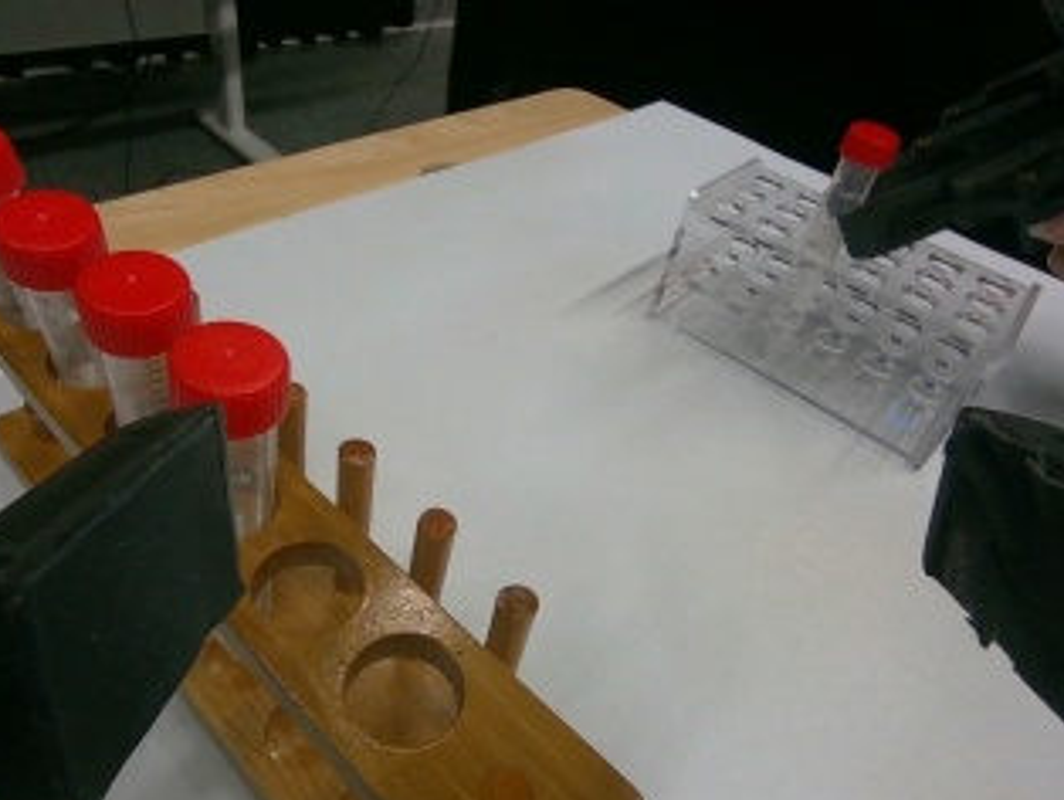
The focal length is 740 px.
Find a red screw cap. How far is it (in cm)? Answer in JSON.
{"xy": [45, 225], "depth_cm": 15.0}
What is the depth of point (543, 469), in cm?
30.7
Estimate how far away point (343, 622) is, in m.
0.155
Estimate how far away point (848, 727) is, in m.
0.242
